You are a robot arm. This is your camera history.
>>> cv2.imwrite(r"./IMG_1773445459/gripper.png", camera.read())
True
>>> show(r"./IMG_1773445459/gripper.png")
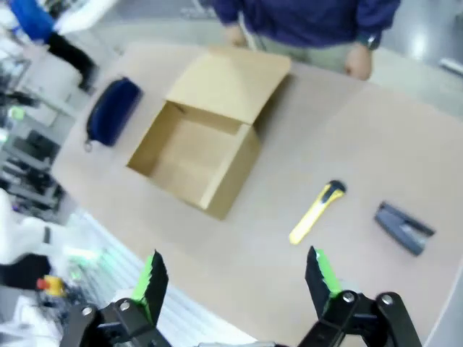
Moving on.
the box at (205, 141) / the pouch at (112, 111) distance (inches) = 12.3
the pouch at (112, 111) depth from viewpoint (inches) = 27.3
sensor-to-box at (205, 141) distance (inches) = 24.1
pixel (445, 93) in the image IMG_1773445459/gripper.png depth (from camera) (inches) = 44.9
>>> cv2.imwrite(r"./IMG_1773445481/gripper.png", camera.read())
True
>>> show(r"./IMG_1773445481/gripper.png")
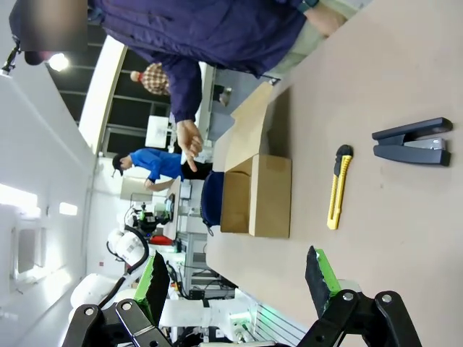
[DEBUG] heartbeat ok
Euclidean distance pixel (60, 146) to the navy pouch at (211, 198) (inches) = 136.2
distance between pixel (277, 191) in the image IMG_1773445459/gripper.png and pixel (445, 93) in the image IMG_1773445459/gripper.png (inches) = 57.2
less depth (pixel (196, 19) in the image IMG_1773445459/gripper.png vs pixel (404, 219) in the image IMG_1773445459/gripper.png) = pixel (404, 219) in the image IMG_1773445459/gripper.png
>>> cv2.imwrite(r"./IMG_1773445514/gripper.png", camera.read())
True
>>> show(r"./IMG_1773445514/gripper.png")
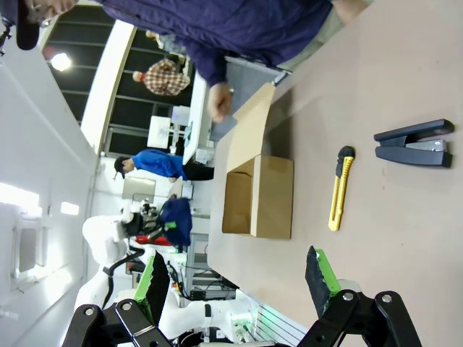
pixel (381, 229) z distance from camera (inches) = 13.2
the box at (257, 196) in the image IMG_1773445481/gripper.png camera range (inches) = 21.9
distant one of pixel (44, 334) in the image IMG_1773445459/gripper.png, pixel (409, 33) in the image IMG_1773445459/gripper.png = pixel (409, 33) in the image IMG_1773445459/gripper.png
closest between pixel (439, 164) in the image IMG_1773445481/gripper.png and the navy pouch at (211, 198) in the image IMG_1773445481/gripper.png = pixel (439, 164) in the image IMG_1773445481/gripper.png
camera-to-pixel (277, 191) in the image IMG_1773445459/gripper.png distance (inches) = 20.3
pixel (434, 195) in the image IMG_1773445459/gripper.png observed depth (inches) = 15.7
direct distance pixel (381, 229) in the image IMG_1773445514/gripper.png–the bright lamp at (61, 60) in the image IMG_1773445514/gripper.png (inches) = 208.8
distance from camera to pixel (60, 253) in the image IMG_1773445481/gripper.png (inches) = 138.6
